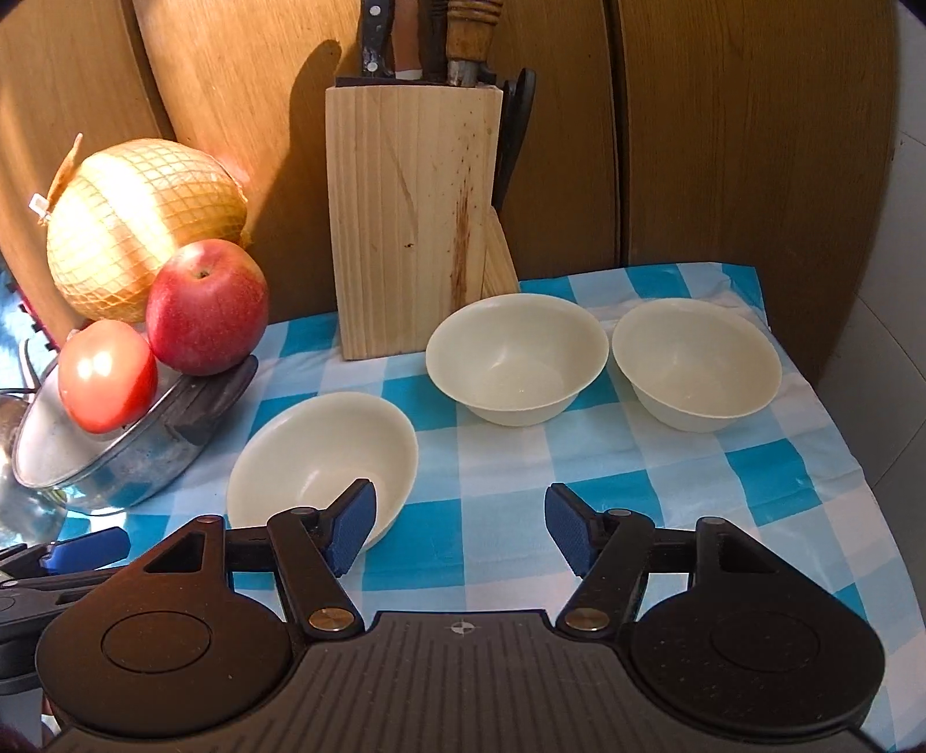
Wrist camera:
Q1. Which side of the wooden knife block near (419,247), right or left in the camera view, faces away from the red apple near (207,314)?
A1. right

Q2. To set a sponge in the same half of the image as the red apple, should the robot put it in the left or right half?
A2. left

